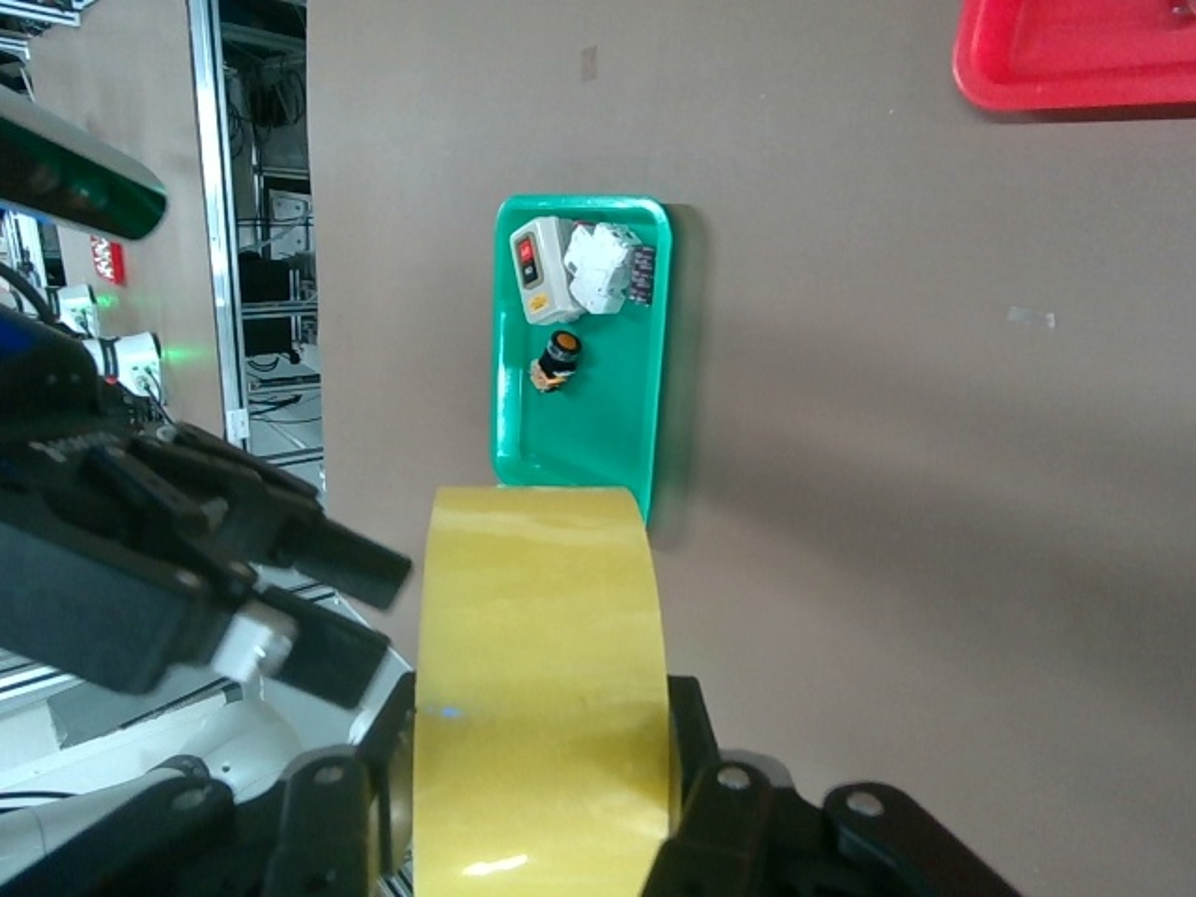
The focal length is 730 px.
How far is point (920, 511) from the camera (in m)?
0.53
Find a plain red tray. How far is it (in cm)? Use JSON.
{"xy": [1028, 55], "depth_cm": 43.0}
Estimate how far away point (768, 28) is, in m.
0.56
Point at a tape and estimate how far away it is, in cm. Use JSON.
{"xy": [542, 692], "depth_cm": 13.8}
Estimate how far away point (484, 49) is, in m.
0.82
